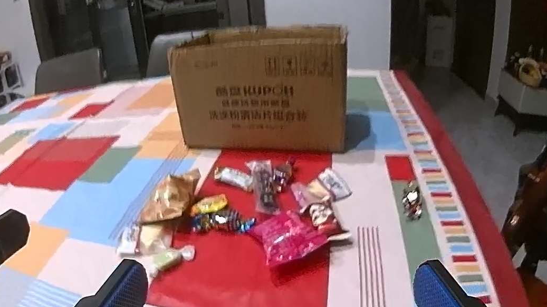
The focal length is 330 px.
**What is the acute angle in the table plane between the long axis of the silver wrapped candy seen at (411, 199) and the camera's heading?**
16°

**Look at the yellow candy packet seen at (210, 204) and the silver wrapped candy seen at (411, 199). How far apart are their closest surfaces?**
188 millimetres

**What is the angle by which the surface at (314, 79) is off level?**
89°

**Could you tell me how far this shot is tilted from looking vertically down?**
59°

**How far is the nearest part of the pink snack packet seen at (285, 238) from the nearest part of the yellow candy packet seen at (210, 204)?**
48 millimetres

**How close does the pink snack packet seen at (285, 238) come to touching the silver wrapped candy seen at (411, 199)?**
100 millimetres

